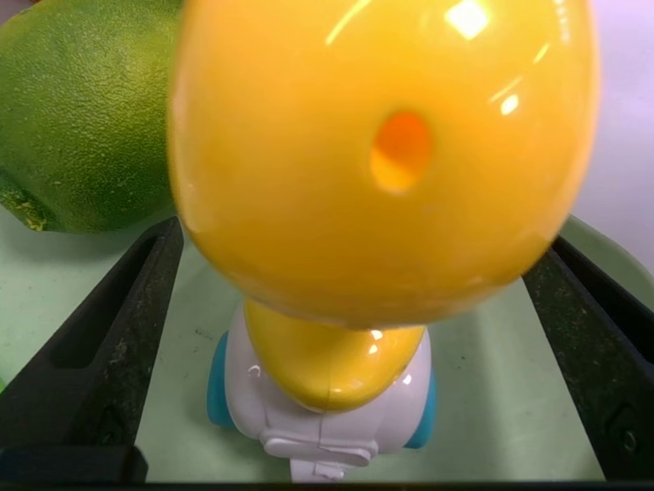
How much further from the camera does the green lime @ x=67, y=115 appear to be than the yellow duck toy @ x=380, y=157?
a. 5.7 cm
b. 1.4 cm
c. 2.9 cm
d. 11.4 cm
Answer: a
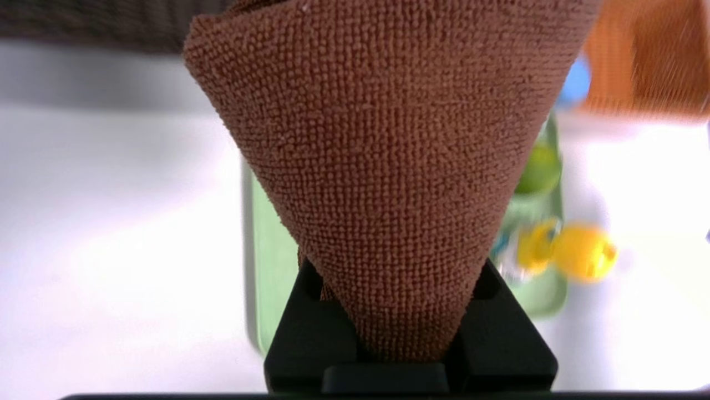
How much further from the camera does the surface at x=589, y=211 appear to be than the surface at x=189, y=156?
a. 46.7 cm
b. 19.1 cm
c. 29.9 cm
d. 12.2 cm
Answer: b
